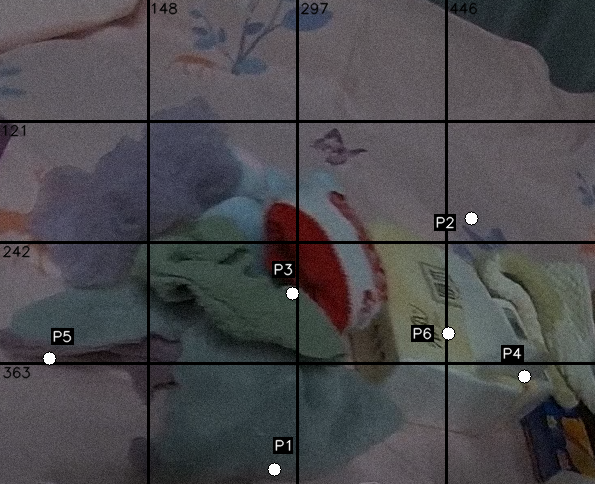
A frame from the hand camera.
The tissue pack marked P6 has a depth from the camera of 256mm.
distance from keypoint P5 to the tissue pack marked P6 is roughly 199mm
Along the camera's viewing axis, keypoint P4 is 261mm out.
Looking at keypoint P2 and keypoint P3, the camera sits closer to keypoint P3.
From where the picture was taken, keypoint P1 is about 195mm away.
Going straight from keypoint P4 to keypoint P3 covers 152mm.
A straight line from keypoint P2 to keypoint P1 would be 441mm long.
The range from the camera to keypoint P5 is 195mm.
